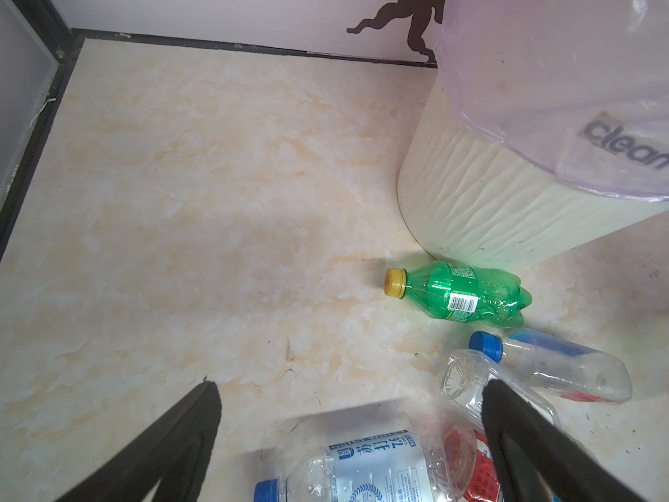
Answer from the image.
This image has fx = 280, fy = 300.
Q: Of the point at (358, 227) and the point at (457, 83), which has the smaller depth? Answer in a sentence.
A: Comparing how far the point at (358, 227) and the point at (457, 83) are from the camera, the nearer is the point at (457, 83).
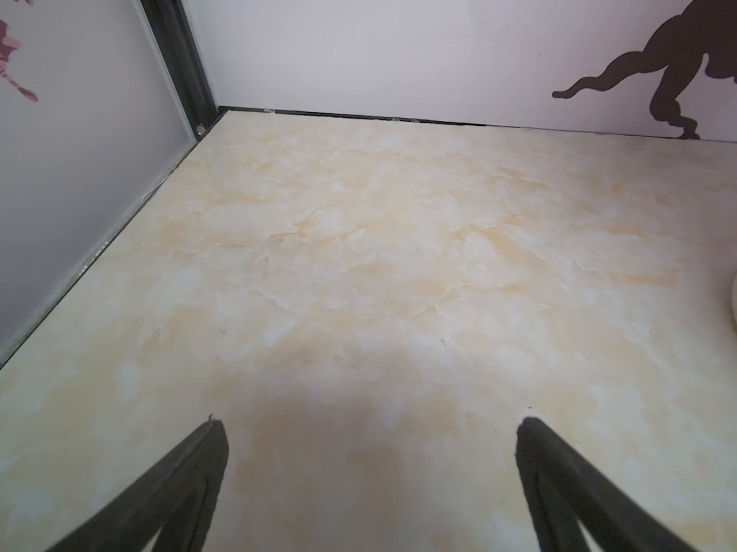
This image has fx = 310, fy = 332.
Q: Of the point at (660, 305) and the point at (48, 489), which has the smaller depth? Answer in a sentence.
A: Comparing how far the point at (660, 305) and the point at (48, 489) are from the camera, the nearer is the point at (48, 489).
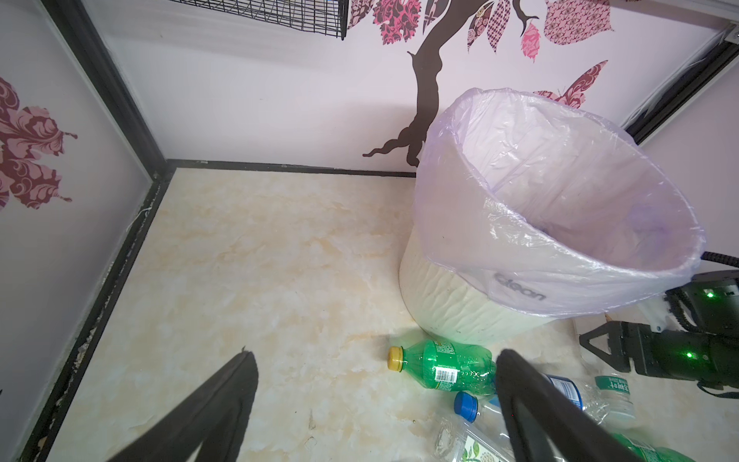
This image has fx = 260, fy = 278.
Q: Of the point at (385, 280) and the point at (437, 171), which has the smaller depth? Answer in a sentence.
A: Comparing how far the point at (385, 280) and the point at (437, 171) are from the camera, the nearer is the point at (437, 171).
